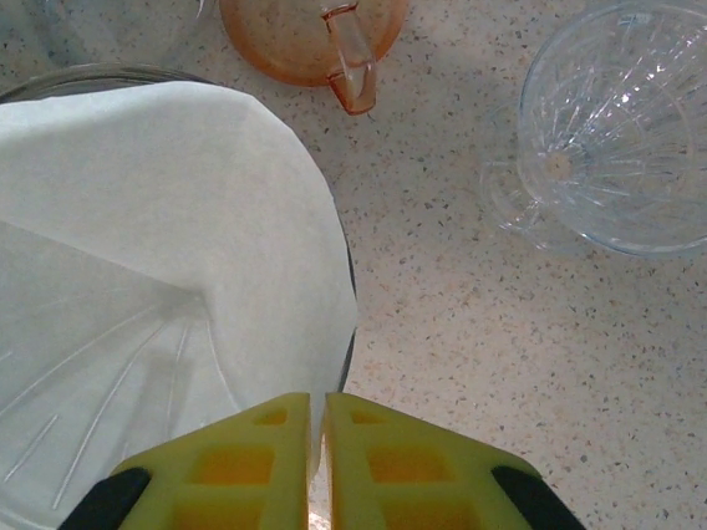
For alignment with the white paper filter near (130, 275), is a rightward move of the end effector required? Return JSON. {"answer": false}
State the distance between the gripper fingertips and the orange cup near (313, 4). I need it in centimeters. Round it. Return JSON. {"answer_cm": 18}
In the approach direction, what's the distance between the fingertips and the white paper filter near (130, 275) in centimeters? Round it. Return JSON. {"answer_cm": 6}
